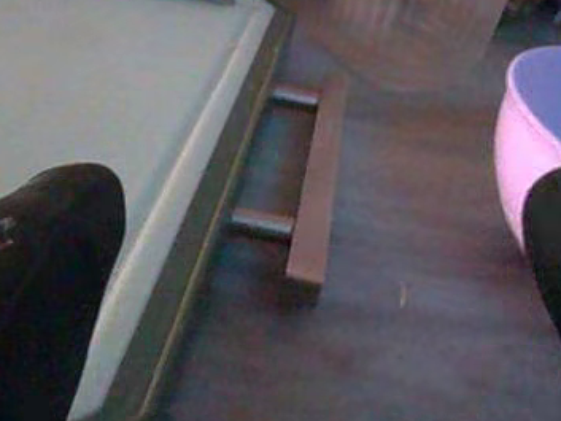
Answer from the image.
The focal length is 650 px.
| lens-to-point column 245, row 385 distance (millimetres) | 176 |
| point column 359, row 232 ↔ point column 245, row 385 distance (millimetres) | 79 |
| spatial distance point column 61, row 54 to point column 169, row 8 (millimetres) | 74 |
| camera range to point column 221, row 145 (millimetres) | 226 |
| viewer distance to point column 359, row 232 (millimetres) | 234 |
| sensor-to-point column 77, row 107 distance (millimetres) | 225 |
| point column 61, row 54 distance from lens (millimetres) | 252 |
